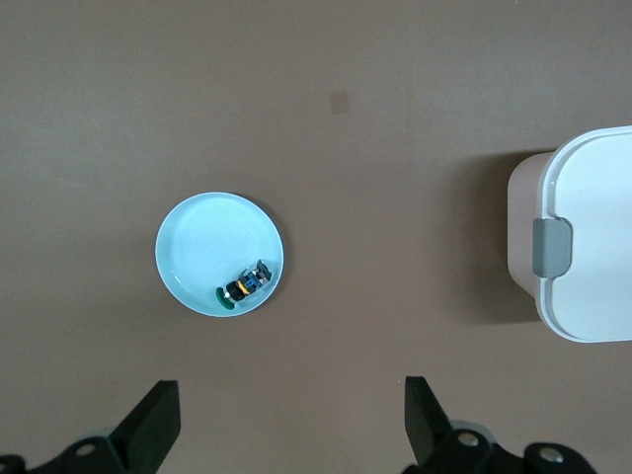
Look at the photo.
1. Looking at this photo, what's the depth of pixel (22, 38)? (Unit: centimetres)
51.7 cm
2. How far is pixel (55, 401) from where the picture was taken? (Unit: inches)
24.3 in
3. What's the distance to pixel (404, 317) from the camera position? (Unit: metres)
0.586 m
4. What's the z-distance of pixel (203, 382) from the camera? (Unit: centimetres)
60.9 cm
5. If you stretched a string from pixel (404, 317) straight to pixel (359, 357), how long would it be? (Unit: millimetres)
95 mm
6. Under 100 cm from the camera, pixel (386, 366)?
Yep
